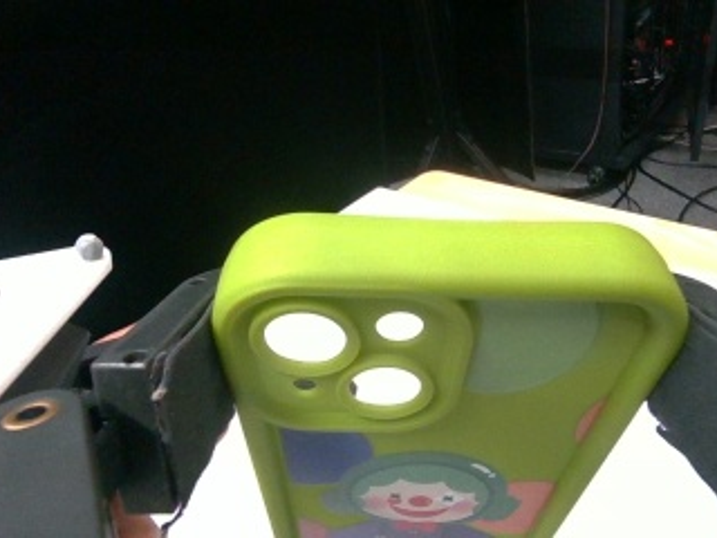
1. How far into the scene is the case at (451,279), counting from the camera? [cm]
6.8 cm
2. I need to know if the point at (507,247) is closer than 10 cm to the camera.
yep
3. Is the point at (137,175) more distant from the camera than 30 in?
yep
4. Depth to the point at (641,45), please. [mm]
1610 mm
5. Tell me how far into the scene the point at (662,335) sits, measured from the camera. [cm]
7.2 cm
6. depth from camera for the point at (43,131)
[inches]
34.8 in
